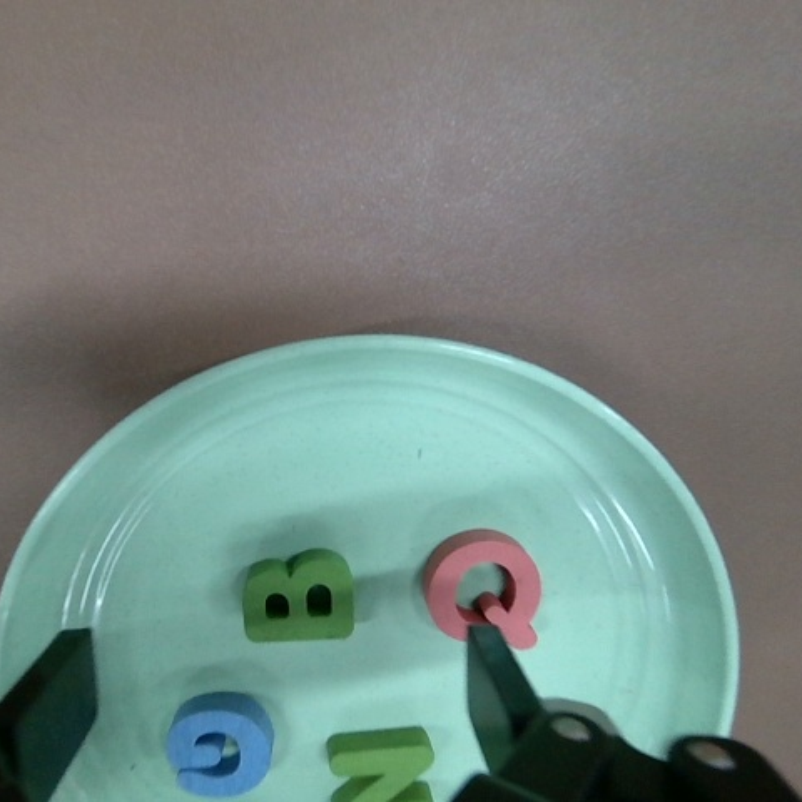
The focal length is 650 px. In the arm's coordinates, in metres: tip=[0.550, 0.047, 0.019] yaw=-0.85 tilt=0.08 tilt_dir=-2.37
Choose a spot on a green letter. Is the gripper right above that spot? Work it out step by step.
Green letter: at (298, 600)
Going straight down, the gripper lands at: (282, 609)
Offset right in the image ≈ 0.005 m
Offset up in the image ≈ 0.002 m
Image right, in the arm's axes = (cos(yaw), sin(yaw)) = (cos(-0.85), sin(-0.85)) = (0.660, -0.751)
Image up, in the arm's axes = (-sin(yaw), cos(yaw)) = (0.751, 0.660)
Move = offset right · image right + offset up · image up = 0.005 · (0.660, -0.751) + 0.002 · (0.751, 0.660) = (0.005, -0.002) m
New position = tip + move = (0.550, 0.047) + (0.005, -0.002) = (0.555, 0.045) m
Length of the move = √(0.005² + (-0.002)²) = 0.005 m
Lined up (within 0.02 m)? 0.005 < 0.02, so yes
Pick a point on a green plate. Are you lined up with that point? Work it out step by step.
Green plate: at (370, 450)
Going straight down, the gripper lands at: (282, 609)
Offset right in the image ≈ 0.025 m
Offset up in the image ≈ 0.043 m
Image right, in the arm's axes = (cos(yaw), sin(yaw)) = (cos(-0.85), sin(-0.85)) = (0.660, -0.751)
Image up, in the arm's axes = (-sin(yaw), cos(yaw)) = (0.751, 0.660)
Move = offset right · image right + offset up · image up = 0.025 · (0.660, -0.751) + 0.043 · (0.751, 0.660) = (0.049, 0.010) m
New position = tip + move = (0.550, 0.047) + (0.049, 0.010) = (0.599, 0.057) m
Length of the move = √(0.049² + 0.010²) = 0.050 m
Lined up (within 0.02 m)? 0.050 ≥ 0.02, so no
